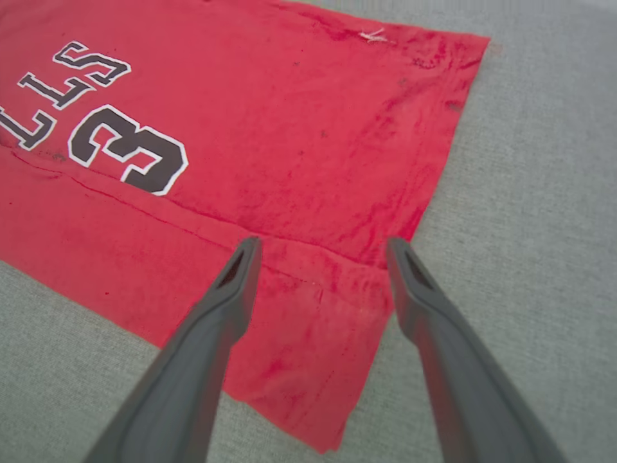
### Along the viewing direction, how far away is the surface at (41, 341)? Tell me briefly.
From where the picture was taken, the surface at (41, 341) is about 6.9 in away.

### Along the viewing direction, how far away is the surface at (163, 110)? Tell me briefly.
From where the picture was taken, the surface at (163, 110) is about 8.3 in away.

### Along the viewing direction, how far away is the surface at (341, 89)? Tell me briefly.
From where the picture was taken, the surface at (341, 89) is about 8.2 in away.

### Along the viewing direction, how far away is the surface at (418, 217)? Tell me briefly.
From where the picture was taken, the surface at (418, 217) is about 6.8 in away.

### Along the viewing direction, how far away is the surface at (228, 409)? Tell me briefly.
From where the picture was taken, the surface at (228, 409) is about 6.2 in away.

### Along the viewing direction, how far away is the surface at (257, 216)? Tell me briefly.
From where the picture was taken, the surface at (257, 216) is about 7.0 in away.

